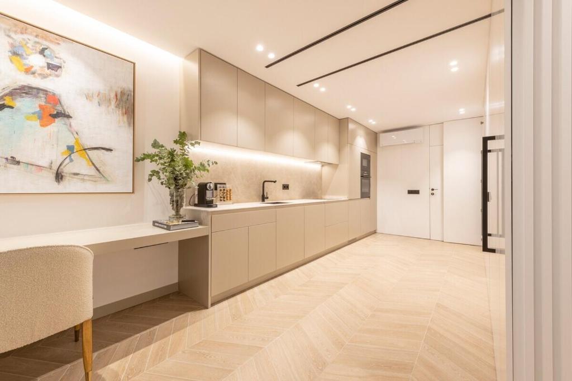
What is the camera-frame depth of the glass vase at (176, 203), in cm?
236.1
